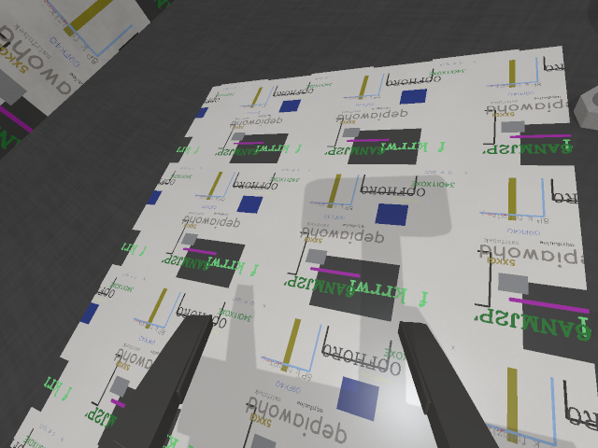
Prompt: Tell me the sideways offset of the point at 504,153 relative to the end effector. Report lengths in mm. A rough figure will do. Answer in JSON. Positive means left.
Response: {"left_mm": -82}

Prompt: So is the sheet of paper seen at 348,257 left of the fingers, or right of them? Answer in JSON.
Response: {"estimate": "right"}

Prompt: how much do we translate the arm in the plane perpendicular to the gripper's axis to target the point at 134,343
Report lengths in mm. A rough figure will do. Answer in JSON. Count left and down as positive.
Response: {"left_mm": 79, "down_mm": 42}

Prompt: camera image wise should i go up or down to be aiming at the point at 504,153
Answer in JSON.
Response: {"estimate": "up"}

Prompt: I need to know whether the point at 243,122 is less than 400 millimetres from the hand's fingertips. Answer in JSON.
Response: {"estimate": true}

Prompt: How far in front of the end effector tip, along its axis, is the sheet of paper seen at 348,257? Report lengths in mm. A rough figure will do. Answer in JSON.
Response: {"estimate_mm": 39}

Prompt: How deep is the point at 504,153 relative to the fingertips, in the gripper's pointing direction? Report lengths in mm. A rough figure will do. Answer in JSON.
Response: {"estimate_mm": 60}

